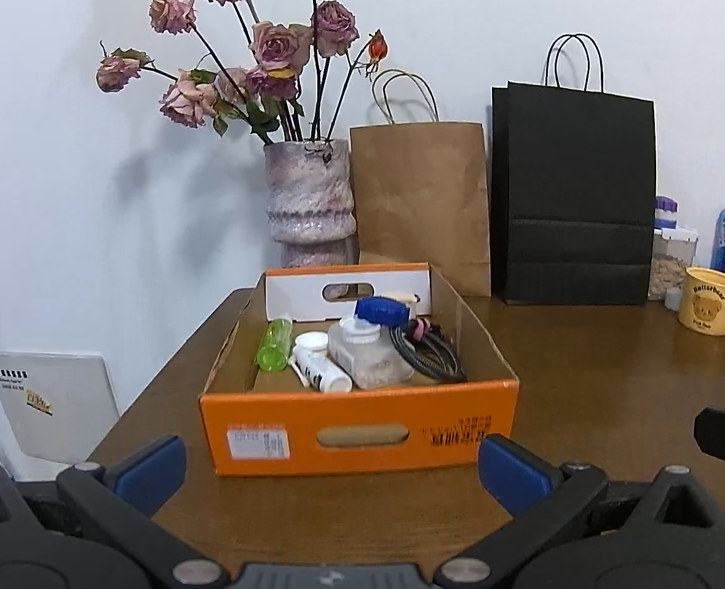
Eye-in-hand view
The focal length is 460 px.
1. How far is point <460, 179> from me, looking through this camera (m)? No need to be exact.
0.67 m
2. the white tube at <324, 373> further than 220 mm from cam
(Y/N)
Y
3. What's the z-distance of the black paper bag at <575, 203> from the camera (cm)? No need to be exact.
62 cm
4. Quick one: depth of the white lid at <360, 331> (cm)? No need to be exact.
44 cm
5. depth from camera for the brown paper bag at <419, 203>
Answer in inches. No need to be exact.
27 in
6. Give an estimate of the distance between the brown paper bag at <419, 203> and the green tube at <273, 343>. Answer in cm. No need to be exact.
33 cm
